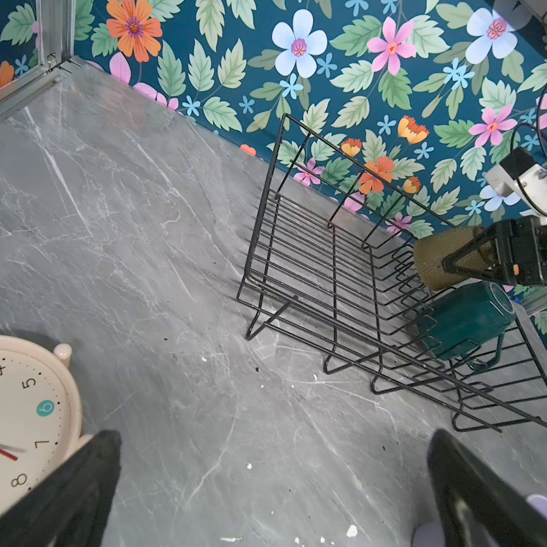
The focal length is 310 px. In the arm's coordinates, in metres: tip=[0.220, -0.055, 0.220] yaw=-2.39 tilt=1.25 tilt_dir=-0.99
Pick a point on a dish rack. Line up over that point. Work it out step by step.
Dish rack: at (332, 286)
Going straight down, the gripper lands at: (136, 529)
Gap right in the image ~ 0.213 m
Gap up in the image ~ 0.290 m
Image right, in the arm's axes = (cos(yaw), sin(yaw)) = (cos(-2.39), sin(-2.39)) = (-0.731, -0.683)
Image up, in the arm's axes = (-sin(yaw), cos(yaw)) = (0.683, -0.731)
Move = gap right * image right + gap up * image up = 0.213 * (-0.731, -0.683) + 0.290 * (0.683, -0.731) = (0.042, -0.357) m
New position = tip + move = (0.220, -0.055) + (0.042, -0.357) = (0.262, -0.412) m
Length of the move = sqrt(0.042**2 + (-0.357)**2) = 0.359 m
Lined up already (within 0.02 m)? 0.359 >= 0.02, so no
